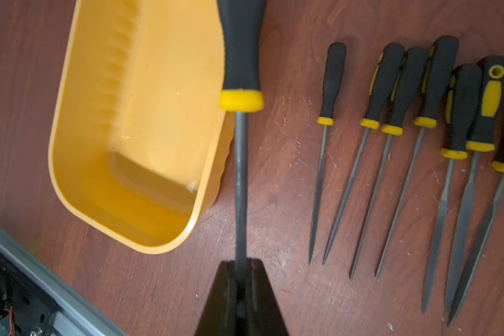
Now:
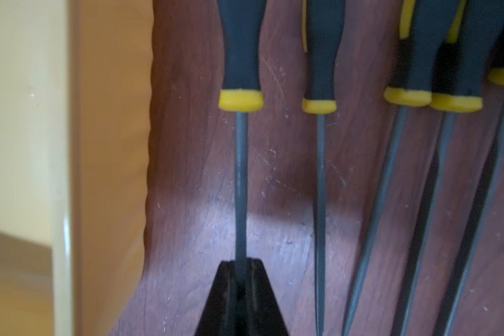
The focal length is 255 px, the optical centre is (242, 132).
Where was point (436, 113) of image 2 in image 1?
[383, 134]
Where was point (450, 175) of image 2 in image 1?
[392, 170]
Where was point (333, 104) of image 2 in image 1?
[331, 120]
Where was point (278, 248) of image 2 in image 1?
[293, 198]
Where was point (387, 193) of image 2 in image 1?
[357, 175]
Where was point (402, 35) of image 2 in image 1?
[369, 93]
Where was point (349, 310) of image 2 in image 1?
[328, 242]
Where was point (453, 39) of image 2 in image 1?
[392, 99]
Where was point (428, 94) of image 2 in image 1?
[377, 122]
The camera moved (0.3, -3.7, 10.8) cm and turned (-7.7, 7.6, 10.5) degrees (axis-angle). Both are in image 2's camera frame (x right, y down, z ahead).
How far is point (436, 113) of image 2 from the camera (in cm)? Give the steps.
In image 1: (383, 134)
Lens distortion: small
With the camera's turn undone = (383, 134) rotated by (7.7, -7.6, -10.5) degrees = (338, 79)
Parallax in x = 338 - 436 = -98 px
Pixels from centre = 338 - 242 = 96 px
Depth = (focal length × move right - pixels from centre × move ahead) / parallax = (255 × 0.3 - 96 × 10.8) / (-98) = (76.5 - 1036.8) / (-98) = -960.3 / (-98) = 9.8 cm
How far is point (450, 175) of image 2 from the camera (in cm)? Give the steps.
In image 1: (392, 170)
Lens distortion: small
With the camera's turn undone = (392, 170) rotated by (7.7, -7.6, -10.5) degrees = (350, 111)
Parallax in x = 350 - 450 = -100 px
Pixels from centre = 350 - 242 = 108 px
Depth = (focal length × move right - pixels from centre × move ahead) / parallax = (255 × 0.3 - 108 × 10.8) / (-100) = (76.5 - 1166.4) / (-100) = -1089.9 / (-100) = 10.9 cm
